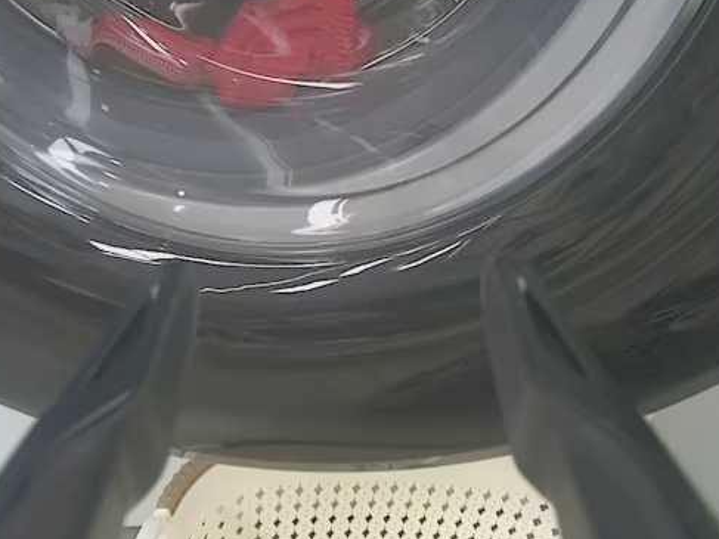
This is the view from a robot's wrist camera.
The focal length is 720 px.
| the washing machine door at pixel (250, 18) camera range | 36.4 centimeters. |
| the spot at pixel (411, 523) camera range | 51.3 centimeters. |
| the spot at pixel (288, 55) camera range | 37.0 centimeters. |
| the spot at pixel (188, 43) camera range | 36.3 centimeters. |
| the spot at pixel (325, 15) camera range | 36.8 centimeters. |
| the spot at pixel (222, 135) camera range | 34.5 centimeters. |
